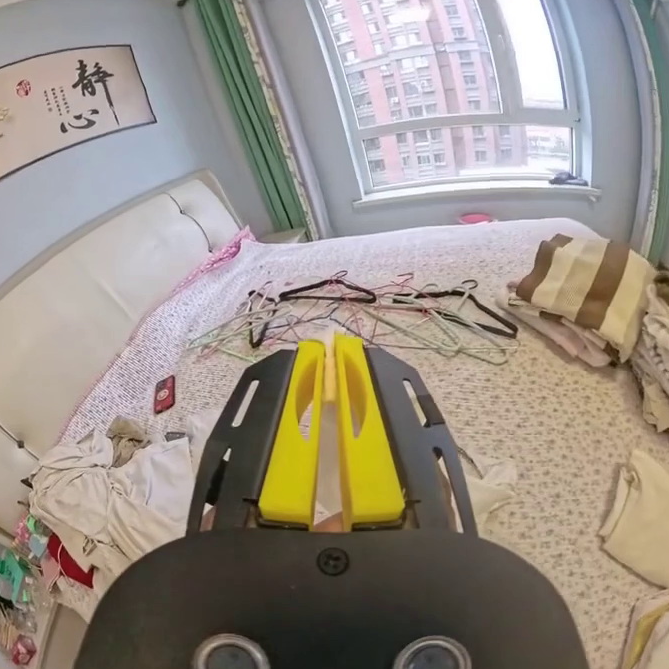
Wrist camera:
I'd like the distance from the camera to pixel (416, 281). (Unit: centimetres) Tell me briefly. It's 100.2 centimetres away.
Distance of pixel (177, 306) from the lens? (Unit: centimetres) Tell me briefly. Pixel (177, 306) sits about 119.7 centimetres away.
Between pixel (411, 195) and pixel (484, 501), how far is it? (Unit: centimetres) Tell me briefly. Straight line: 208.1 centimetres.
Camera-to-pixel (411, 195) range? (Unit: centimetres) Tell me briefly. Around 195.7 centimetres.
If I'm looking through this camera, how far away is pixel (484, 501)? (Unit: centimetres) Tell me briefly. Close to 41.9 centimetres.
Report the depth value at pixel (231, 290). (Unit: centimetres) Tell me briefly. It's roughly 135.0 centimetres from the lens.
